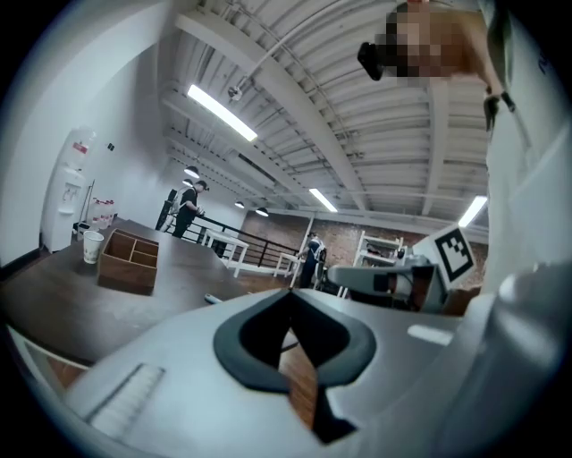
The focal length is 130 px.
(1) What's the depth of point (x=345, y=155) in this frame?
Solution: 7.1 ft
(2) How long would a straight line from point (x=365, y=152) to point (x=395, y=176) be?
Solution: 2.8 ft
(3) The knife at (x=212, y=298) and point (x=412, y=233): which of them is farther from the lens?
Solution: Point (x=412, y=233)
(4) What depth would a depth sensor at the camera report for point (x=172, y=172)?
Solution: 13.4 ft
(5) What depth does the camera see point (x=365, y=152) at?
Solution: 6.4 ft
